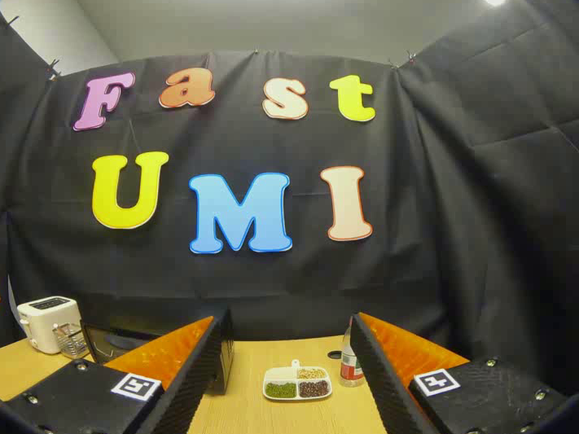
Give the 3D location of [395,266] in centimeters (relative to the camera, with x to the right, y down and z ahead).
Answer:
(37.1, 19.8, 84.8)

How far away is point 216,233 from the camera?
0.806 meters

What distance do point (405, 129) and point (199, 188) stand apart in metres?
0.859

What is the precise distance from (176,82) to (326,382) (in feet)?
4.156

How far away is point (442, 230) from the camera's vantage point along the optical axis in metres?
0.816

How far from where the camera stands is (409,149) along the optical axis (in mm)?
949

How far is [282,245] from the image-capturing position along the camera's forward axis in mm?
822

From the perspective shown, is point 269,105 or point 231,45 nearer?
point 269,105

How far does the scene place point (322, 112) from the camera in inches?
37.51

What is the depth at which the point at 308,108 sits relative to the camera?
94.7 cm

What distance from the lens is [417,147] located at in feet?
3.077

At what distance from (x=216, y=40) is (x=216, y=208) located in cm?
231.1

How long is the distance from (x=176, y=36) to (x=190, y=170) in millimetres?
2225

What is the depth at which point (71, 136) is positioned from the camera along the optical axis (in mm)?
765

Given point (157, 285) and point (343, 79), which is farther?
point (343, 79)

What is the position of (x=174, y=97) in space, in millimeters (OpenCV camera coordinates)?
(-457, -543, 871)

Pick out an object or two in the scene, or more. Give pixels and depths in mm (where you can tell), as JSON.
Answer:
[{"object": "white toaster", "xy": [47, 322]}, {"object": "small bottle", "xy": [351, 368], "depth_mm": 456}, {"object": "oven", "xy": [116, 341], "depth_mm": 406}]

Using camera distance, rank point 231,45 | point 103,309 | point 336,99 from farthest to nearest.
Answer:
point 231,45 → point 336,99 → point 103,309
